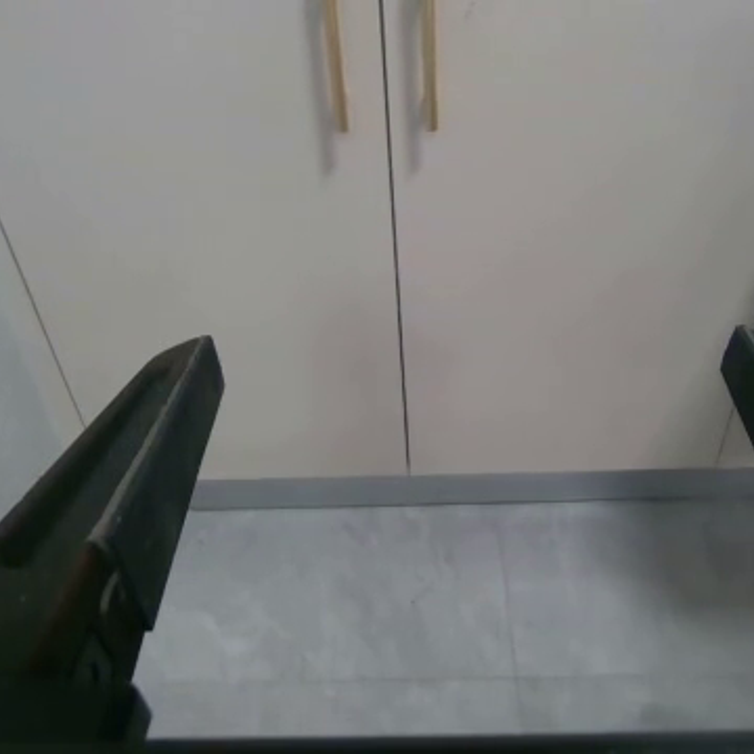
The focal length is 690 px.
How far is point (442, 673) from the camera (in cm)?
82.6
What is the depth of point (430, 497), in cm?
102.2
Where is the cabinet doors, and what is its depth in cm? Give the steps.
Pixel: (386, 212)
Edges: (12, 245), (393, 223)
Size in the image = sqrt((393 - 12)^2 + (245 - 223)^2) = 382 px
True size: about 40.0 cm
Distance from the camera = focal length * true size / size in the image = 690 * 40.0 / 382 = 72.3 cm
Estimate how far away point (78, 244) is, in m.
0.714
